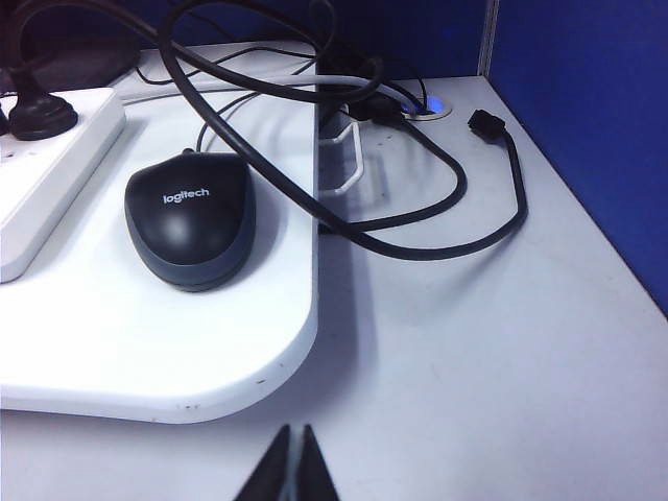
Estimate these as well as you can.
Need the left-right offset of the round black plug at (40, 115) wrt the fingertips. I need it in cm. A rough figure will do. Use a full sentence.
The lateral shift required before the jaws line up with the round black plug at (40, 115) is 17 cm left.

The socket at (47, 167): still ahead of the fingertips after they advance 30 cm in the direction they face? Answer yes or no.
No.

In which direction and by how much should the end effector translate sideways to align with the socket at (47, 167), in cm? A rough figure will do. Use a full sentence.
The lateral offset of the socket at (47, 167) from the gripper fingertips is 15 cm left.

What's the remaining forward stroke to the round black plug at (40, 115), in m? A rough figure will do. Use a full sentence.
Moving straight along its axis, the tool tip reaches the level of the round black plug at (40, 115) after 0.22 m.

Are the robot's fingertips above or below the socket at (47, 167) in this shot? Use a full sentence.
In the shot, the robot's fingertips are below the socket at (47, 167).

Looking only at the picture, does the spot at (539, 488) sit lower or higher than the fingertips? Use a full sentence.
In the picture, the spot at (539, 488) appears lower than the fingertips.

